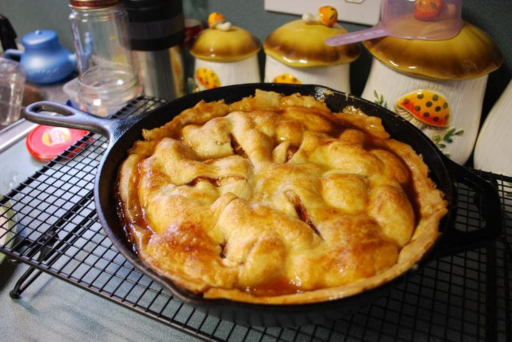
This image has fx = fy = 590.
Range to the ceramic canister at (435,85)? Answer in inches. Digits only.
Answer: 26.5
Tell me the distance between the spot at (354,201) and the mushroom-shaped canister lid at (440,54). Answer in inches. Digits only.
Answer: 8.3
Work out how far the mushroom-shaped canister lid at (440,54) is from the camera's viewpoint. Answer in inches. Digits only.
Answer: 25.6
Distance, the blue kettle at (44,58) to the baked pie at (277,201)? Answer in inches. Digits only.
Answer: 23.8
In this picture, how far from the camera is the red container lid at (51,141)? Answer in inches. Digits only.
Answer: 31.8
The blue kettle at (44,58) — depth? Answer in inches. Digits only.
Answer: 38.7
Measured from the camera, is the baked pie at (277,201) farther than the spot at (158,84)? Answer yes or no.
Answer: No.
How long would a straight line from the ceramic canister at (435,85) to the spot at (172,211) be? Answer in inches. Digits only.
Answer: 13.3
